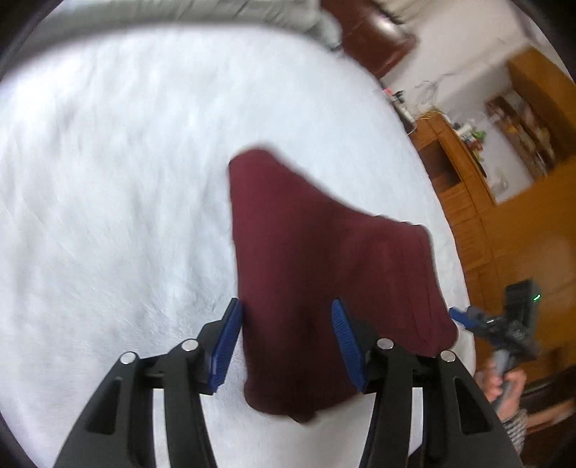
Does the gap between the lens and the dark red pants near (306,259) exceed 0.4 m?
No
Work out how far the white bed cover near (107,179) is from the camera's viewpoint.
Around 0.136 m
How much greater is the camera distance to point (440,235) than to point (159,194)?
Around 0.396 m
